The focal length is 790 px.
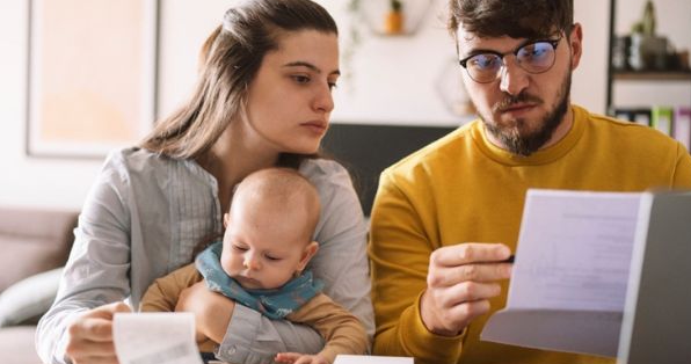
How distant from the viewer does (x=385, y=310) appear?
58.2 inches

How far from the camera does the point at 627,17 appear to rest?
329cm

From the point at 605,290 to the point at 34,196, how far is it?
12.5ft

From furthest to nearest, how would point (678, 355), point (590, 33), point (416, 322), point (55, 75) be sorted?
point (55, 75), point (590, 33), point (416, 322), point (678, 355)

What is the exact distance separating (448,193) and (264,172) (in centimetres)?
37

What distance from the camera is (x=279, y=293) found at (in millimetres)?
1345

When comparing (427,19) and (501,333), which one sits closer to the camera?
(501,333)

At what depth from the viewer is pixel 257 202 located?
1332 mm

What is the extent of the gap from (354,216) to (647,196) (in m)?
0.84

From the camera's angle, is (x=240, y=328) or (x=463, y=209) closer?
(x=240, y=328)

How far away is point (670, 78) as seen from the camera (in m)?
3.08

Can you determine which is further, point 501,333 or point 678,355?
point 501,333

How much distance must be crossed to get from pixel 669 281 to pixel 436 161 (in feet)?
2.83

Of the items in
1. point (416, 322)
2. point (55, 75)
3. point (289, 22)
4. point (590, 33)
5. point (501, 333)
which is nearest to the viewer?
point (501, 333)

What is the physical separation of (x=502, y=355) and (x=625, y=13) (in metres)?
2.28

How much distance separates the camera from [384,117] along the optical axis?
3.56 meters

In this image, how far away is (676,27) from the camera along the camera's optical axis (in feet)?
10.7

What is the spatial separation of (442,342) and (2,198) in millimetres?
3578

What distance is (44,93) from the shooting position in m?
4.06

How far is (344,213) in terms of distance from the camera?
149cm

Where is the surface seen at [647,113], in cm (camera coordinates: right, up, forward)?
(116, 27, 306)

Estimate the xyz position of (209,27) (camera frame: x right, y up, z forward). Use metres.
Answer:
(-0.66, 0.75, 3.83)

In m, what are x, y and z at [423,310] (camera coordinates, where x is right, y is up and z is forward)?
(0.12, -0.19, 1.20)
